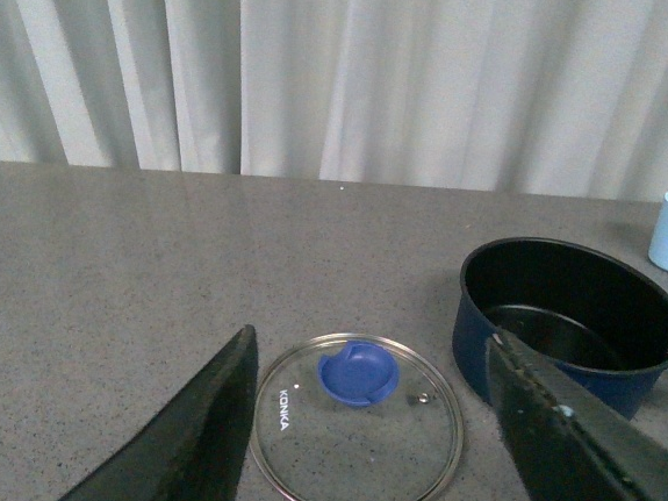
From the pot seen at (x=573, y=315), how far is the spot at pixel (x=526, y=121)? 34.7 centimeters.
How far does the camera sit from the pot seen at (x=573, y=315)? 45.7 centimeters.
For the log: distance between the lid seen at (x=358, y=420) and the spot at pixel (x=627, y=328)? 24.9 centimeters.
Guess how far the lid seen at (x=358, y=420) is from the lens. 36.2 centimeters.
